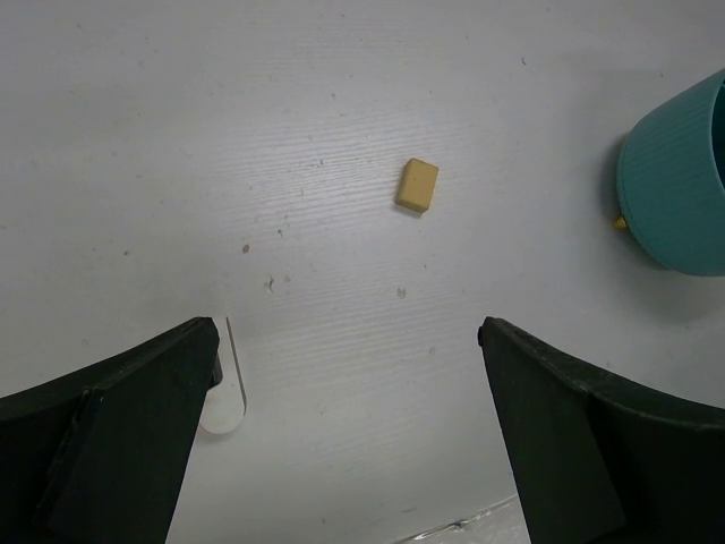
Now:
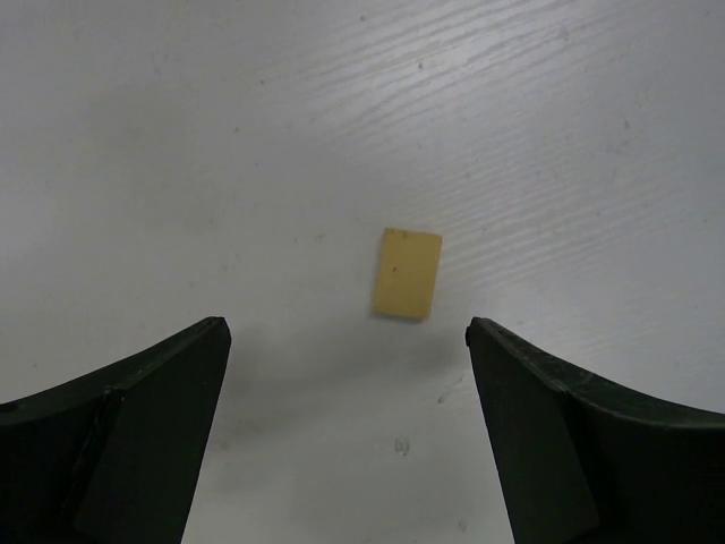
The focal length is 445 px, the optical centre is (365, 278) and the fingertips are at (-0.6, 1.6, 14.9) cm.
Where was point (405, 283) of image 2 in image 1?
[419, 186]
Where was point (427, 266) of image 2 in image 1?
[430, 181]
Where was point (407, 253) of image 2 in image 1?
[421, 171]
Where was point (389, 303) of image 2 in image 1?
[409, 194]
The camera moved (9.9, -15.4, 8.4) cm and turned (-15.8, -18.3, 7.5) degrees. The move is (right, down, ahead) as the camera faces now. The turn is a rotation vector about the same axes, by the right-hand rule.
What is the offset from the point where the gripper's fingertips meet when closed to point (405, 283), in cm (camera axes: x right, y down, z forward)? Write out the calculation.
In image 1: (419, 186)
Lens distortion: small
With the camera's turn undone = (419, 186) rotated by (15.8, 18.3, -7.5) degrees = (566, 10)
Disparity in y = 10 - 283 = -273 px
Pixels from centre = 10 - 278 = -268 px
Depth = (focal length * move down - pixels from centre * move ahead) / disparity = (445 * (-15.4) - (-268) * 8.4) / (-273) = (-6853 - (-2251.2)) / (-273) = -4601.8 / (-273) = 16.9 cm
Right of the camera = (x - centre x) * depth / focal length = (405 - 365) * 16.9 / 445 = 1.5 cm
Down from the camera = (y - centre y) * depth / focal length = (283 - 278) * 16.9 / 445 = 0.2 cm
Offset = (right, down, depth) - fingertips = (1.5, 0.2, 16.9) - (-0.6, 1.6, 14.9) = (2.1, -1.4, 2.0) cm
Would the fingertips close on that exact spot? no
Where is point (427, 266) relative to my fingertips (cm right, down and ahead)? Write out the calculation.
In image 1: (430, 181)
Lens distortion: small
With the camera's turn undone = (430, 181) rotated by (15.8, 18.3, -7.5) degrees = (580, -1)
Disparity in y = -1 - 266 = -267 px
Pixels from centre = -1 - 278 = -279 px
Depth = (focal length * move down - pixels from centre * move ahead) / disparity = (445 * (-15.4) - (-279) * 8.4) / (-267) = (-6853 - (-2343.6)) / (-267) = -4509.4 / (-267) = 16.9 cm
Right of the camera = (x - centre x) * depth / focal length = (427 - 365) * 16.9 / 445 = 2.4 cm
Down from the camera = (y - centre y) * depth / focal length = (266 - 278) * 16.9 / 445 = -0.5 cm
Offset = (right, down, depth) - fingertips = (2.4, -0.5, 16.9) - (-0.6, 1.6, 14.9) = (3.0, -2.1, 2.0) cm
Would the fingertips close on that exact spot? no
